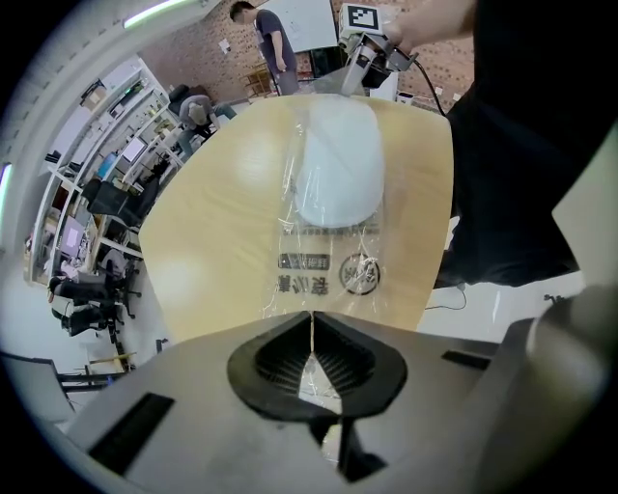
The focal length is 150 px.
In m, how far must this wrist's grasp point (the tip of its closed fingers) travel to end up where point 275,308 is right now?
0.054

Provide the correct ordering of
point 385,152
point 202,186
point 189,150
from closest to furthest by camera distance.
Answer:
point 385,152 → point 202,186 → point 189,150

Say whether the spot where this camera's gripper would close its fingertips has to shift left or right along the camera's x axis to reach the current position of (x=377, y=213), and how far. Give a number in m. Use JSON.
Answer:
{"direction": "right", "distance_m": 0.064}

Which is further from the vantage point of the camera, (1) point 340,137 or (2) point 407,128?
(2) point 407,128

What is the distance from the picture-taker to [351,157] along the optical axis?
0.154m

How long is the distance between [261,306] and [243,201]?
15.0 centimetres

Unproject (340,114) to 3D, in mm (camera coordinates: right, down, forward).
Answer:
(45, -195, 176)

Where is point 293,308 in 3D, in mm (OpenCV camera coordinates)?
(-18, 68, 142)

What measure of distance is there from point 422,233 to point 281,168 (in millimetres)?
209

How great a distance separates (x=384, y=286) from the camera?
12.4 cm

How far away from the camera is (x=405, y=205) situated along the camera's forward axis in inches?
5.72

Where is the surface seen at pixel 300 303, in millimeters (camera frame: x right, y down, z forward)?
(-10, 62, 142)

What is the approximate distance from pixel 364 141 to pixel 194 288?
0.979ft

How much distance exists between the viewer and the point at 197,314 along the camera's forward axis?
151mm

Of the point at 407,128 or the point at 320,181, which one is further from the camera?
the point at 407,128

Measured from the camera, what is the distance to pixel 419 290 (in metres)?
0.114

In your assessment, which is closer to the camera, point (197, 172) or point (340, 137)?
point (340, 137)

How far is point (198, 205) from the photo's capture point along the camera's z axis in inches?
8.97

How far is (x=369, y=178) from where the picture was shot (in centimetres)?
14.7

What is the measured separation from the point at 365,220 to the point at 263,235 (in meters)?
0.119

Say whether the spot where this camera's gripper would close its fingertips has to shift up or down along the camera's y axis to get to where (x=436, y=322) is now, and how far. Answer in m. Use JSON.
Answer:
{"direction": "down", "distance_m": 0.443}

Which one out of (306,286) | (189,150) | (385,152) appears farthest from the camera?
(189,150)

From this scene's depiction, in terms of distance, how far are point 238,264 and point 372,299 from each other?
0.150 m

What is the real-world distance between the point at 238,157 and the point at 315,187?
8.07 inches

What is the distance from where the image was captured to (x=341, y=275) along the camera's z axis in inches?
5.32

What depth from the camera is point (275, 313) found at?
137mm

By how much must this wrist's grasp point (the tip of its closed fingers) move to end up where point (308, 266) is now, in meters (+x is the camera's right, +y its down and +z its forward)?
(-0.010, -0.029, 0.038)
